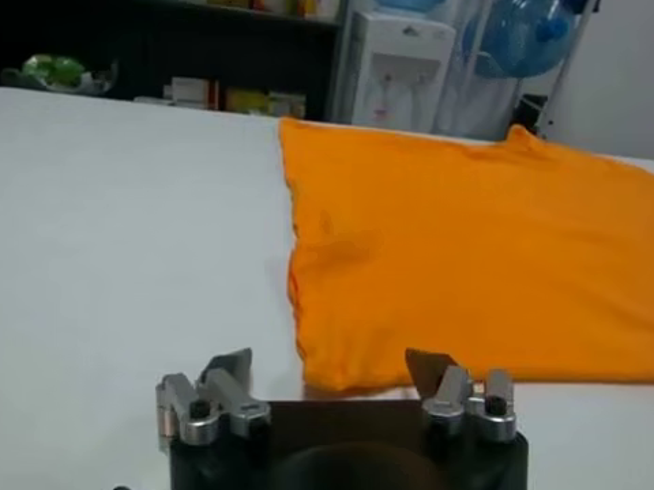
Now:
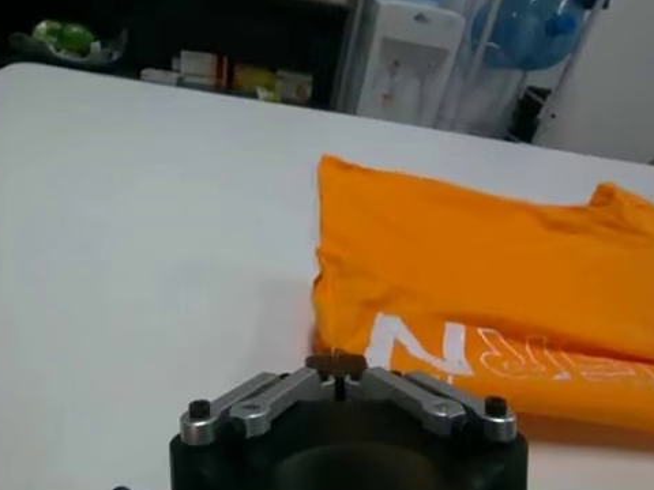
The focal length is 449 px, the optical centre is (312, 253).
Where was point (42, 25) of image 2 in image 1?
[33, 59]
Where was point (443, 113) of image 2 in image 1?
[439, 126]
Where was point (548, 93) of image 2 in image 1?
[544, 99]
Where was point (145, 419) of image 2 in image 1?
[74, 478]
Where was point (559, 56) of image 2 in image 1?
[552, 61]
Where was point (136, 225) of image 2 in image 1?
[93, 245]
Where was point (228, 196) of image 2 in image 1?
[200, 210]
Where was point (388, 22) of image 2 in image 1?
[378, 37]
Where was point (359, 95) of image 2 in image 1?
[352, 112]
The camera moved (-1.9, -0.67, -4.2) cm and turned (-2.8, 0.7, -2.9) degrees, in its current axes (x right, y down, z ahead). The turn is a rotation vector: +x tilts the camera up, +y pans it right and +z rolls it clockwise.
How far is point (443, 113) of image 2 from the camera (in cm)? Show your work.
Match in image 1: (439, 126)
Lens distortion: small
Without the rotation = (439, 126) rotated by (2.8, -0.7, 2.9) degrees = (442, 109)
Parallax in y = 109 - 113 = -4 px, too small to triangulate
Depth by eye ≈ 200.4 cm
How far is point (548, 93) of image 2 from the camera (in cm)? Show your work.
Match in image 1: (544, 99)
Lens distortion: small
Without the rotation = (544, 99) rotated by (2.8, -0.7, 2.9) degrees = (549, 87)
Parallax in y = 87 - 93 = -6 px, too small to triangulate
Depth by eye ≈ 183.4 cm
